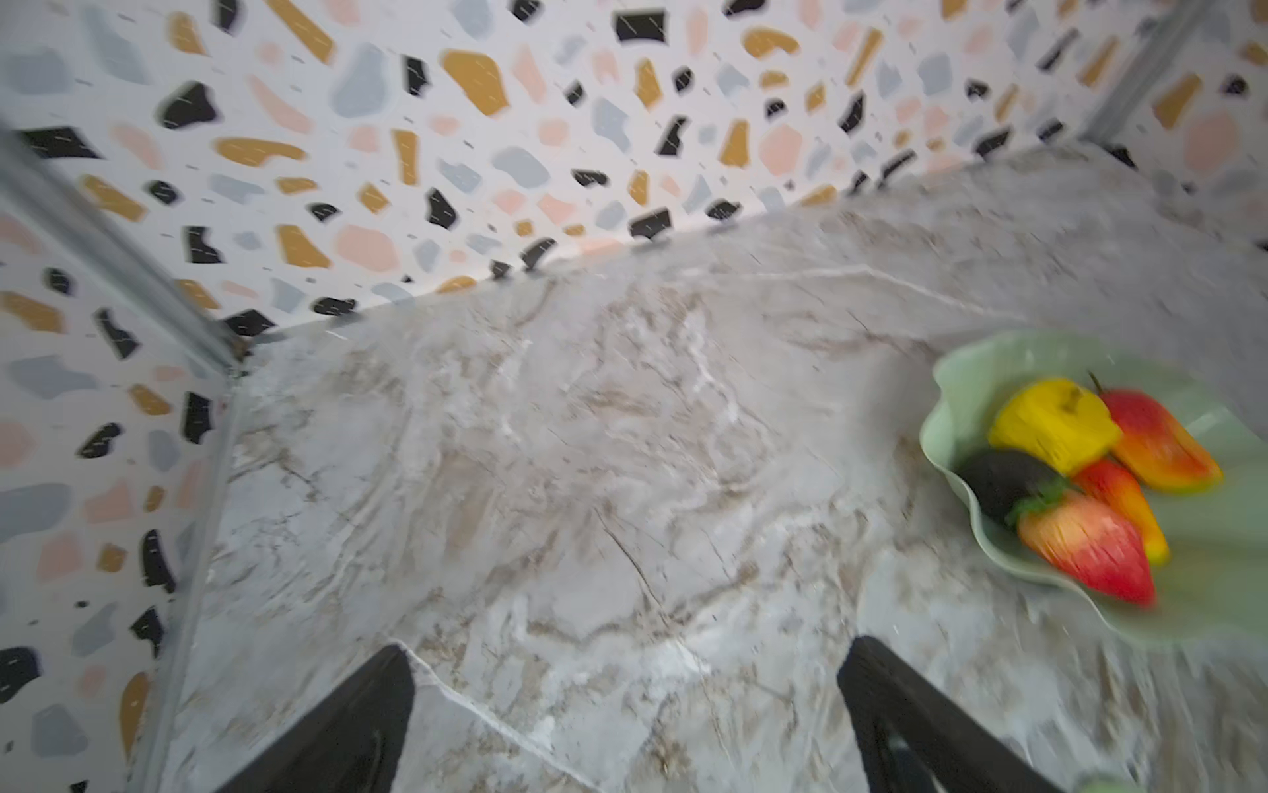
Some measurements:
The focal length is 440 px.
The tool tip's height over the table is 249 mm.
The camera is 355 mm above the table.
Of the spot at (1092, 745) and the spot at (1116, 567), the spot at (1092, 745) is lower.
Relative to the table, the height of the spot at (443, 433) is 0 mm.
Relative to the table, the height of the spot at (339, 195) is 110 mm.
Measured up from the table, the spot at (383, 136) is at 151 mm.
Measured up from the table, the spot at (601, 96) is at 146 mm.
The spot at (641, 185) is 51 mm above the table.
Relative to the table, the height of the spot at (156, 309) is 60 mm.
